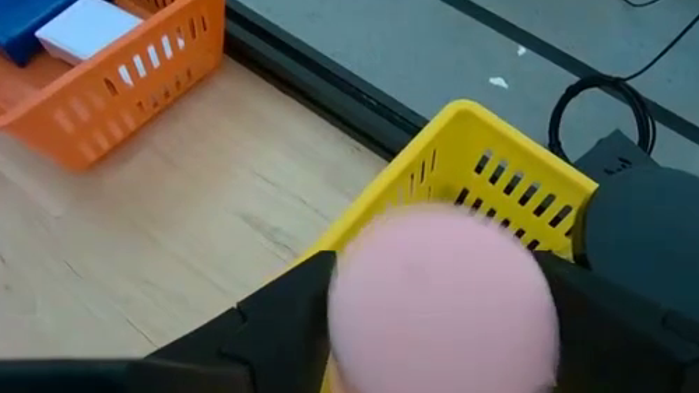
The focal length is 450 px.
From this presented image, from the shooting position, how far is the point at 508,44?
57.06 inches

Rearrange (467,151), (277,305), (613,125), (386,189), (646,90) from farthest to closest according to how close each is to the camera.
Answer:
(646,90)
(613,125)
(467,151)
(386,189)
(277,305)

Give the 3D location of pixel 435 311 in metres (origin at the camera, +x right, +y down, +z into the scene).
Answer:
(0.015, 0.020, 0.079)

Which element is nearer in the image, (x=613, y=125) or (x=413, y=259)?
(x=413, y=259)

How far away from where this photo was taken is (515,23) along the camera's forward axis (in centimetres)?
149.4

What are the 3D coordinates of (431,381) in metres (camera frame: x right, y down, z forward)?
(0.014, 0.031, 0.075)

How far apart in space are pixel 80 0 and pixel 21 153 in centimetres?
8.2

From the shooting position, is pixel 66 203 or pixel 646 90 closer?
pixel 66 203

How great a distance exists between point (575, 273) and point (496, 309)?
21mm

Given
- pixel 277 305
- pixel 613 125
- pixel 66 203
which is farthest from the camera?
pixel 613 125

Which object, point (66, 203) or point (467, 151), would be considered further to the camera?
point (66, 203)

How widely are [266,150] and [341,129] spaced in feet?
0.12

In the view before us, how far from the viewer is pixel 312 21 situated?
1.47 meters

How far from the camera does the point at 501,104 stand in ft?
4.37

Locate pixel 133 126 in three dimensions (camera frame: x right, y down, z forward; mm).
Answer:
(-96, -32, 212)

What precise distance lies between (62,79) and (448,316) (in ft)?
0.51

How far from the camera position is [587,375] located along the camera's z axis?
3.03 inches

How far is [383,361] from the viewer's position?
0.08m

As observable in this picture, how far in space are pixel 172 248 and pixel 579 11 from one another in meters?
1.74

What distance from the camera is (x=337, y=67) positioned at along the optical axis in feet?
0.71

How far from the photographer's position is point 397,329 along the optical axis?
79 millimetres

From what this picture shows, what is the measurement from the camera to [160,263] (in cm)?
19.3
